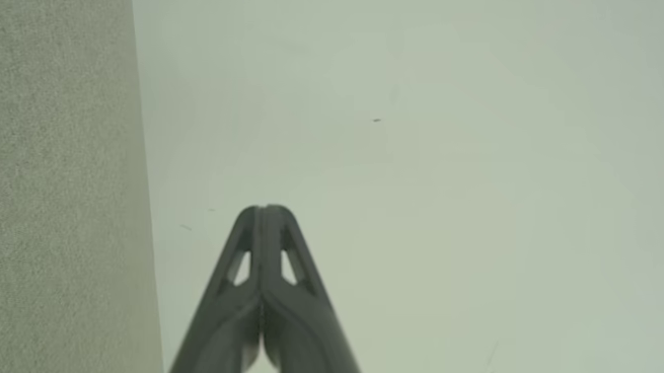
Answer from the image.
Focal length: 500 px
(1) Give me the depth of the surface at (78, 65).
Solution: ~18 centimeters.
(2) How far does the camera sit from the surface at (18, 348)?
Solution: ~17 centimeters.
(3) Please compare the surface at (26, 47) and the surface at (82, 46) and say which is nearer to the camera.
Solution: The surface at (26, 47).
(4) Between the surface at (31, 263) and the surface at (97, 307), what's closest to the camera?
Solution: The surface at (31, 263).
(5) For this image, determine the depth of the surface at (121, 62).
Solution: ~22 centimeters.
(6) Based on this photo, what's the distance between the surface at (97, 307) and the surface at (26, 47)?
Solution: ~14 centimeters.
